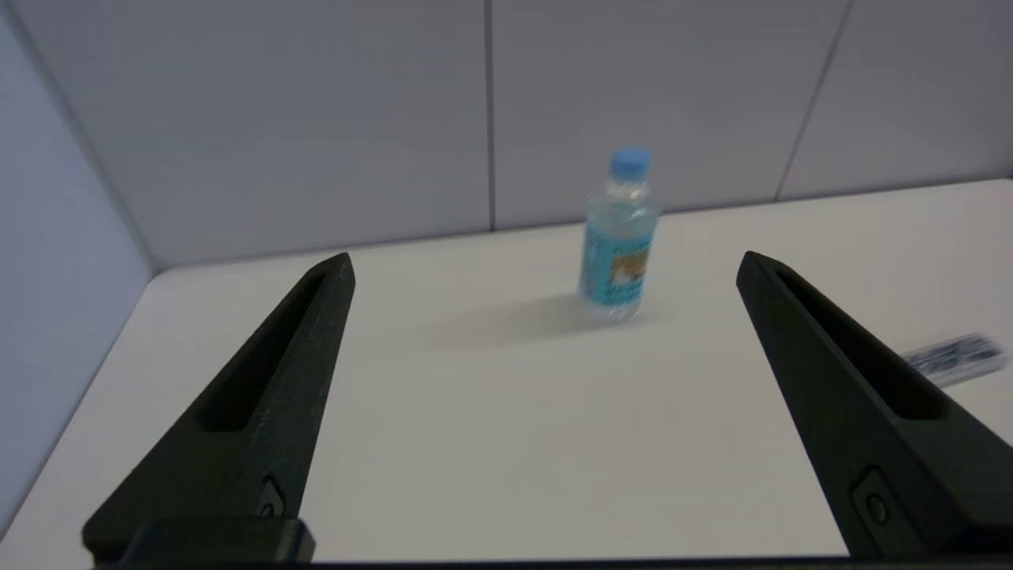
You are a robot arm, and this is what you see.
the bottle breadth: 6.1 cm
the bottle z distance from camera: 44.3 cm
